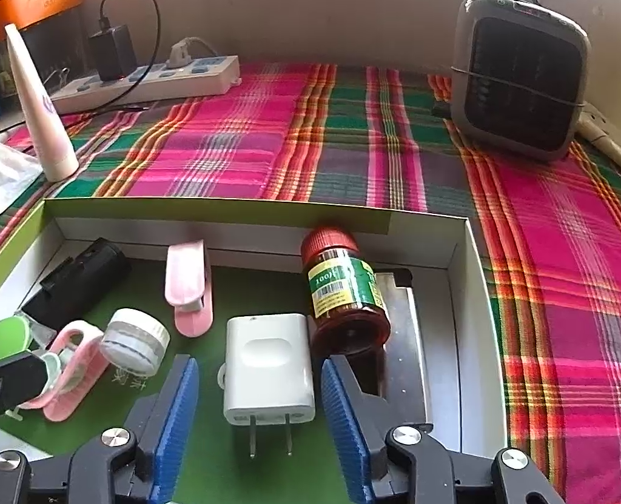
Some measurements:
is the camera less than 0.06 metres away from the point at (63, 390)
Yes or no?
no
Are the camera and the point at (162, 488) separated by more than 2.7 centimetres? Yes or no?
yes
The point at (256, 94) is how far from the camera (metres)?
about 0.368 metres
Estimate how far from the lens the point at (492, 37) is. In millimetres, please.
about 233 millimetres
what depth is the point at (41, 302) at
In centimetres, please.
about 14.5 centimetres
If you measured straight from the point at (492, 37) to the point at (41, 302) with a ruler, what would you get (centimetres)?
about 34.7 centimetres
